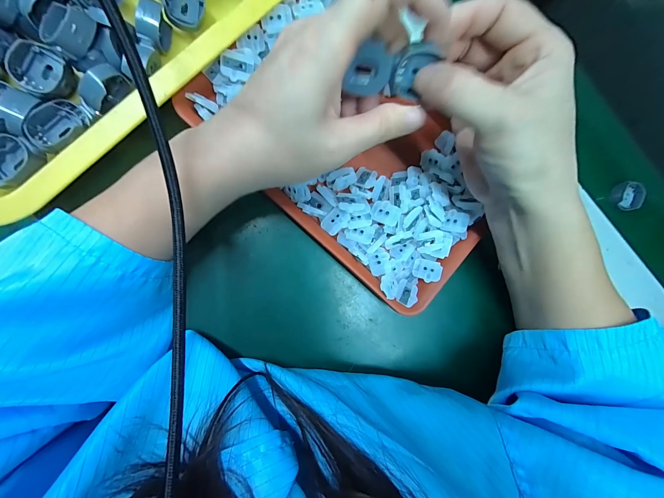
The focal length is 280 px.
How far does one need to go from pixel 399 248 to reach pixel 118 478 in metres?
0.209

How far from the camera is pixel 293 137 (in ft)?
0.442

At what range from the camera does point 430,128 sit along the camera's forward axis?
0.765 feet

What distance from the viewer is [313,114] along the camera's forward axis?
0.134 m

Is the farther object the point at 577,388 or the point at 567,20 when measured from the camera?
the point at 567,20

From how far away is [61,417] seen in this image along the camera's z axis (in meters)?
0.147

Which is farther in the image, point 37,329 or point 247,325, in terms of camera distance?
point 247,325

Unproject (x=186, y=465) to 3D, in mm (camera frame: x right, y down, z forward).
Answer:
(-71, 105, 137)

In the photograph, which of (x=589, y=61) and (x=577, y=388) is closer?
(x=577, y=388)

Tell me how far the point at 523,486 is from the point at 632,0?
0.988 metres

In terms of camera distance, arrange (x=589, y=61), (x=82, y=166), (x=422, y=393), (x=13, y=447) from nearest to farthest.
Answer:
(x=13, y=447), (x=82, y=166), (x=422, y=393), (x=589, y=61)

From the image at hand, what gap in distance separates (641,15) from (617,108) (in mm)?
194

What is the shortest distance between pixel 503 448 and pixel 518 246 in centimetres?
12.6

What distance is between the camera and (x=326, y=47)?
124mm

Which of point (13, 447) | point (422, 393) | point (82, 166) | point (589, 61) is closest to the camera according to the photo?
point (13, 447)

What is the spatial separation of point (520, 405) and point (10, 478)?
10.88 inches

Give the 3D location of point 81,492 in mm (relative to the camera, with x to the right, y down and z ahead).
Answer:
(-101, 99, 114)

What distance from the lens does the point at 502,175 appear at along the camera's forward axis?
153 millimetres

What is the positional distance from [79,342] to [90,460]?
0.067 meters

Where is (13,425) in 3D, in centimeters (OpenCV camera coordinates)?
(-15.0, 8.3, 13.2)

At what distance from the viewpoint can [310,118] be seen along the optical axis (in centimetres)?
13.4

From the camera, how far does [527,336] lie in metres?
0.216

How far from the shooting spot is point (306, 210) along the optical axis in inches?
8.01
